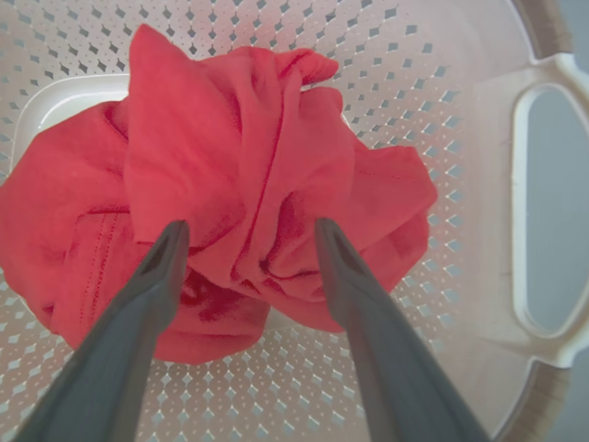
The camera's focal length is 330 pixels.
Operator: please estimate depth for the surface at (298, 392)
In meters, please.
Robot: 0.188 m.
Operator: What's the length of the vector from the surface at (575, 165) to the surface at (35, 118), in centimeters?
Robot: 46.4 cm.
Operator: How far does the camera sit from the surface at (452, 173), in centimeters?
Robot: 18.5 cm.
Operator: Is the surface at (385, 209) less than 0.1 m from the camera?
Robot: No.
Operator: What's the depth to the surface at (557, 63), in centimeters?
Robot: 13.5 cm.
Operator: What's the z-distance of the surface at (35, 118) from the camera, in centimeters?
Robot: 20.5 cm.
